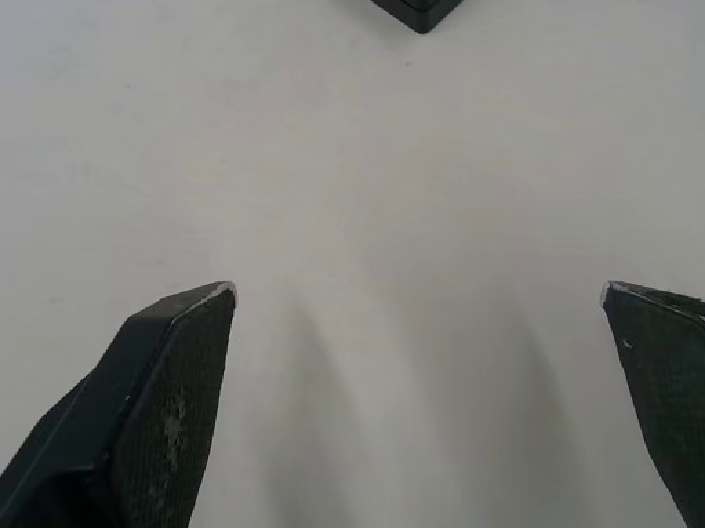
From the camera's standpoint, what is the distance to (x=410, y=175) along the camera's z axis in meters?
0.138

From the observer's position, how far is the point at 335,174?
14.1 cm

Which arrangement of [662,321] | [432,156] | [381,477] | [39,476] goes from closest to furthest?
1. [39,476]
2. [662,321]
3. [381,477]
4. [432,156]

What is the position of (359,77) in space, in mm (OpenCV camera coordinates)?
(2, -52, 150)

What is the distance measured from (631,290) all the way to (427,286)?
0.049 meters

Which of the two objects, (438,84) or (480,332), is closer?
(480,332)

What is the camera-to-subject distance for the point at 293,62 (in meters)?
0.154

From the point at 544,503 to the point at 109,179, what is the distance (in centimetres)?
13.4

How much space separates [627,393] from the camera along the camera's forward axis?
11.1 centimetres

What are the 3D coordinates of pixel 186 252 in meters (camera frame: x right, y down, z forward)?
(-0.042, -0.003, 0.140)

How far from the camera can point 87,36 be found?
168mm

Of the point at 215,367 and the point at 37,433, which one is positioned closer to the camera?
the point at 37,433

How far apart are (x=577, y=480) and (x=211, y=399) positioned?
0.074 metres

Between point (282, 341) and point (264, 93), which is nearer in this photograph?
point (282, 341)

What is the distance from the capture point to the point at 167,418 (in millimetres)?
69

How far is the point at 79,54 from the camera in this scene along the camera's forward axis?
0.166 meters

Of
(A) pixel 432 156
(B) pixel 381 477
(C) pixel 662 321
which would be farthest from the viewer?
(A) pixel 432 156

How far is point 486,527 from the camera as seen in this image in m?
0.110

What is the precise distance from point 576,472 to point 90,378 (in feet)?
0.301

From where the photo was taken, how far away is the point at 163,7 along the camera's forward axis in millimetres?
167

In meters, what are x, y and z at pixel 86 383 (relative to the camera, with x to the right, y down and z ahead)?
(-0.031, 0.014, 0.065)

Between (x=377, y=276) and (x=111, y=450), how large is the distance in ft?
0.266
